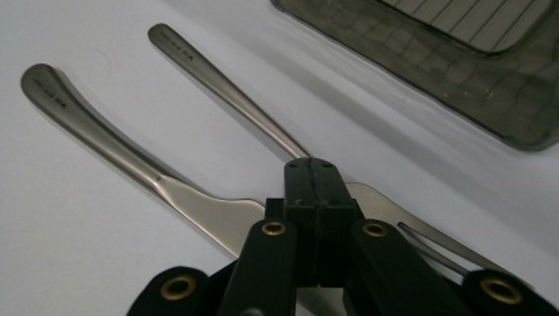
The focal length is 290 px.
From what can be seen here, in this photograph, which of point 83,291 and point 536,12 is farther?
point 536,12

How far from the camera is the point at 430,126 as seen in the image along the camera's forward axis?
123 millimetres

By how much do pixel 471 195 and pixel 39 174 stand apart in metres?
0.181

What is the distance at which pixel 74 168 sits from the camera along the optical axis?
130 mm

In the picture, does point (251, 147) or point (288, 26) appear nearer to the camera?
point (251, 147)

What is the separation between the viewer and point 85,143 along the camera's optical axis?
5.27 inches

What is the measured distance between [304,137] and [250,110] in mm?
27

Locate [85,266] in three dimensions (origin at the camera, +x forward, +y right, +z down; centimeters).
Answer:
(11.2, -7.5, 4.2)

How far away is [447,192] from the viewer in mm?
111

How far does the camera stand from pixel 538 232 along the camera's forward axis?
0.334ft

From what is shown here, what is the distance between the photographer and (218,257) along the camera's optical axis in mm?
109

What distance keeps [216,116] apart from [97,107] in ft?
0.200

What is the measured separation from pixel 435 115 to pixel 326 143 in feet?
0.159

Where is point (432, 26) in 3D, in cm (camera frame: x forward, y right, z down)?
(13.9, 7.3, -6.3)

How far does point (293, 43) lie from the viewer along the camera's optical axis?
14.8 centimetres

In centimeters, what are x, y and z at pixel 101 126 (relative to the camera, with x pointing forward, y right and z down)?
(13.5, -8.2, -1.5)

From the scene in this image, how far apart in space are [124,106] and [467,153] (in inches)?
6.05

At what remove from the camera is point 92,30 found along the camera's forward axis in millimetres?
164

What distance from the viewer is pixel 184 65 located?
14.6cm

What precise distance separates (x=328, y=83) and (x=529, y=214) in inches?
3.62

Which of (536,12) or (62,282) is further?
(536,12)
